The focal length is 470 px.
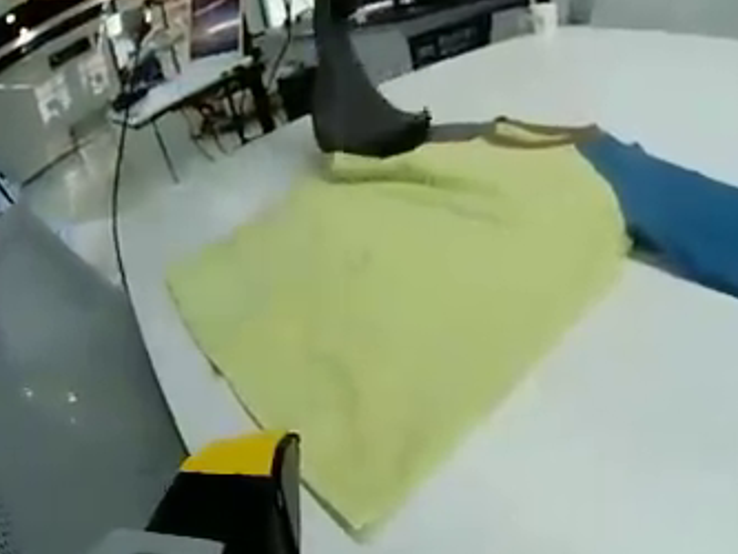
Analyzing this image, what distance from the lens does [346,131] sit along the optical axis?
53.8 centimetres

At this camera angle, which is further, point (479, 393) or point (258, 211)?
point (258, 211)

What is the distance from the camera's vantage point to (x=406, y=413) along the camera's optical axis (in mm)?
238

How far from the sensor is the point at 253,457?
104mm

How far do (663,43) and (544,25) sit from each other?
32.3cm

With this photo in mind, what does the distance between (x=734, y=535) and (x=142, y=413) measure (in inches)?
14.15

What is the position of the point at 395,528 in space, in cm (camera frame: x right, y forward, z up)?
(0.5, 18.9, -11.2)

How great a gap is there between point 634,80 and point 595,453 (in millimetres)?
609

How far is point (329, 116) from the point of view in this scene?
0.545 m

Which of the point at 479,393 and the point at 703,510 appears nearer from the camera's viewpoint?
the point at 703,510

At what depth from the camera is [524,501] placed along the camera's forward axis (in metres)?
0.179

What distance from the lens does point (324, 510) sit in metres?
0.207

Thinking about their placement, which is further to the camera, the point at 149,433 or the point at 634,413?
the point at 149,433

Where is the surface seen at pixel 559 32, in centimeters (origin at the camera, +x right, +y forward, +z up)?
(46.3, 102.0, 63.8)

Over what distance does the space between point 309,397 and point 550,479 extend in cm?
14.2

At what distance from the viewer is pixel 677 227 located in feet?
0.913

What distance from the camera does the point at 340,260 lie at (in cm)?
37.7
